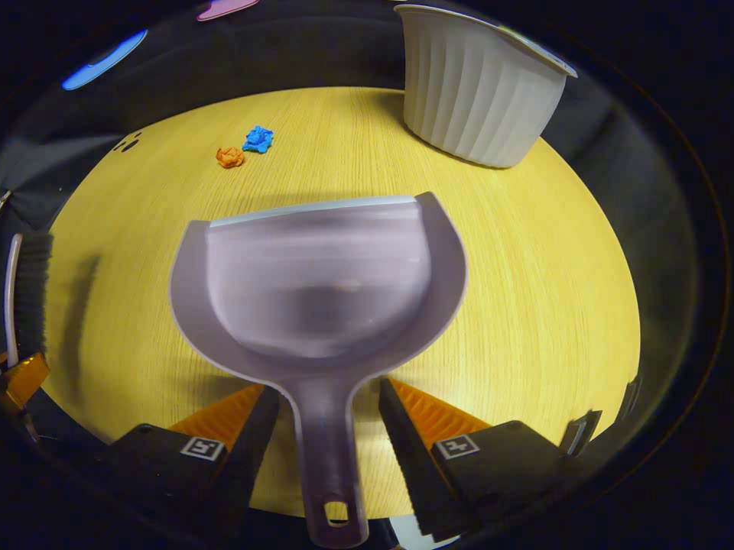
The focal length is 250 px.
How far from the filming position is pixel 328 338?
0.523 feet

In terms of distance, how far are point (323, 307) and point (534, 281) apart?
0.687 feet

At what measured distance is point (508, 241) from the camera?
0.235 metres

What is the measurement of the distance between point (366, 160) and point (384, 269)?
173mm

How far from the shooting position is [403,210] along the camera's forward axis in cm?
18.6

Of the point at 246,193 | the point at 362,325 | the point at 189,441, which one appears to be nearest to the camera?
the point at 189,441

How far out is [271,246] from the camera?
17.6 cm

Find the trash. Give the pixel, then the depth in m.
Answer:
(261,140), 0.264 m

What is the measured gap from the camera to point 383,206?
182mm

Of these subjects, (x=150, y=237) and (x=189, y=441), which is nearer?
(x=189, y=441)

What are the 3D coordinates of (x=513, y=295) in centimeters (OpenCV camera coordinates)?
(13.8, 1.7, 20.7)

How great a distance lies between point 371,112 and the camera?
33.4 centimetres

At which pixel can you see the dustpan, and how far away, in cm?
(316,286), 17.1 cm

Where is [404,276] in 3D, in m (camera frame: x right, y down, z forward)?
(0.027, 0.001, 0.180)

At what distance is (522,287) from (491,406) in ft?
0.413

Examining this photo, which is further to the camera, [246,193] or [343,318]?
[246,193]

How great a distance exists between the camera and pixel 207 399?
139 mm

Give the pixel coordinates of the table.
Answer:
(563, 306)

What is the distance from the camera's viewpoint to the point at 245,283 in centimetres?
16.6

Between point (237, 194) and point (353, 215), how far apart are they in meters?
0.144
